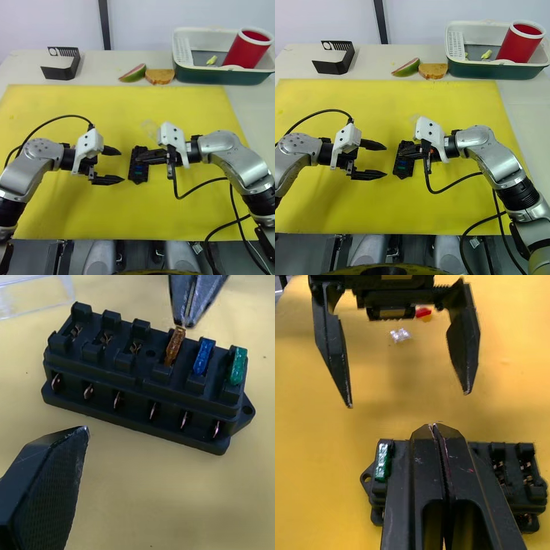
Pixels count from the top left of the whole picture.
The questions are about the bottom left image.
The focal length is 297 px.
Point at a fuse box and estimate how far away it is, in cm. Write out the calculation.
Location: (147, 395)
Opposite edges: (45, 349), (253, 407)
Apparent span = √((253 - 45)² + (407 - 349)²) = 216 px
Real span ≈ 10.5 cm
Depth = focal length × real span / apparent span = 297 × 10.5 / 216 = 14.4 cm
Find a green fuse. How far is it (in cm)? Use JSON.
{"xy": [236, 365], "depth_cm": 13.0}
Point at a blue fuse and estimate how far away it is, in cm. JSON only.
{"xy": [202, 356], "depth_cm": 13.2}
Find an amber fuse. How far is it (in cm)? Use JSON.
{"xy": [175, 347], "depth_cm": 13.3}
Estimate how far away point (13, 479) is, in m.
0.07
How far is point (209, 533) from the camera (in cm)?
11.8
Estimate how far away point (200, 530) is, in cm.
11.9
